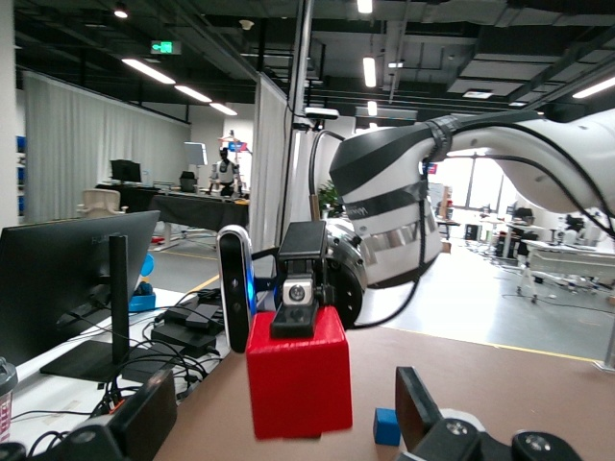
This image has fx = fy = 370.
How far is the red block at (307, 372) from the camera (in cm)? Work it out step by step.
True span ≈ 6.2 cm
Endpoints: (249, 377), (348, 369)
Apparent span = √((348 - 249)² + (377 - 369)²) = 99 px
Distance = focal length × true span / apparent span = 370 × 6.2 / 99 = 23.2 cm
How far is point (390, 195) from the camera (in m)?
0.411
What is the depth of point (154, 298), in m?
1.359
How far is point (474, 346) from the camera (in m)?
1.325
